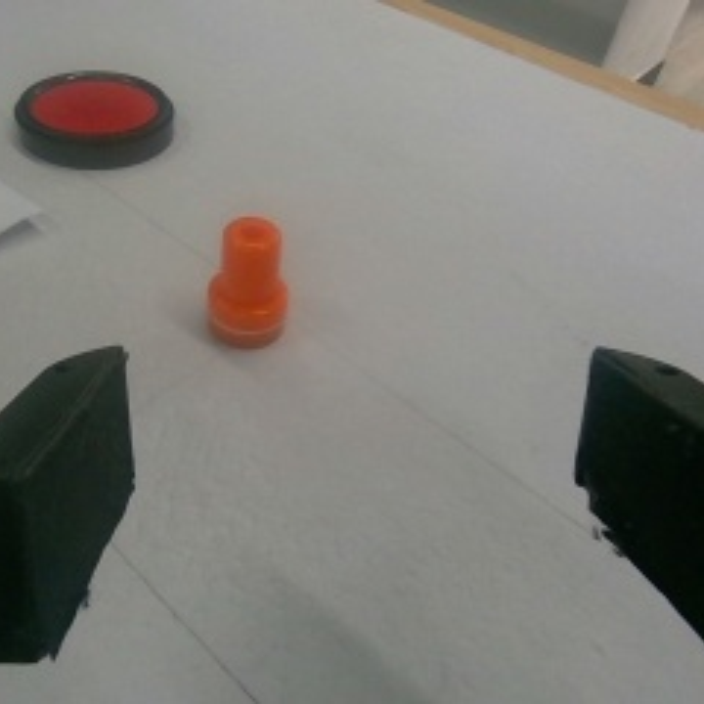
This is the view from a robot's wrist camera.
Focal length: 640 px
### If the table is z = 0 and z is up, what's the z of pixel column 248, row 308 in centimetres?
It's 1.5 cm up.

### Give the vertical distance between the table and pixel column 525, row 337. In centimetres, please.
Its height is 0.0 cm.

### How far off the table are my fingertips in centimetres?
I'd estimate 6.6 cm.

